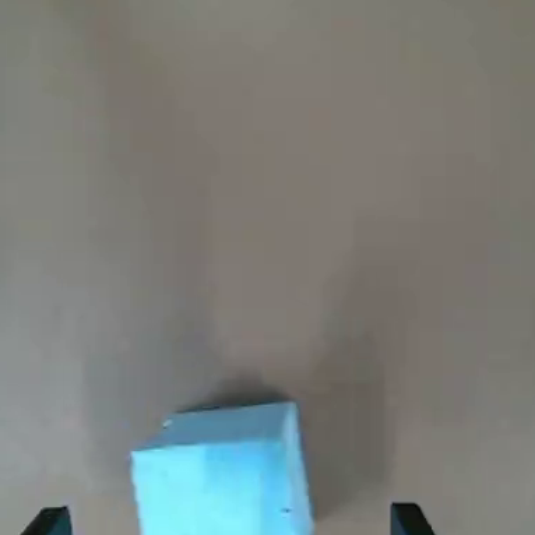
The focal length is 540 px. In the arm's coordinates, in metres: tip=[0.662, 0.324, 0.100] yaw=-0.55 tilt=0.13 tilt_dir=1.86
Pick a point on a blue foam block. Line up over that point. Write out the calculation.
Blue foam block: pixel (222, 520)
Where the gripper would land: (252, 469)
Offset right in the picture ≈ -0.011 m
Offset up in the picture ≈ -0.018 m
Picture right, in the arm's axes = (cos(yaw), sin(yaw)) = (cos(-0.55), sin(-0.55)) = (0.853, -0.523)
Picture up, in the arm's axes = (-sin(yaw), cos(yaw)) = (0.523, 0.853)
Move = offset right · picture right + offset up · picture up = -0.011 · (0.853, -0.523) + (-0.018) · (0.523, 0.853) = (-0.019, -0.010) m
Goal = tip + move = (0.662, 0.324) + (-0.019, -0.010) = (0.643, 0.314) m
Distance to move = √((-0.019)² + (-0.010)²) = 0.021 m
Already lined up (within 0.02 m)? 0.021 ≥ 0.02, so no
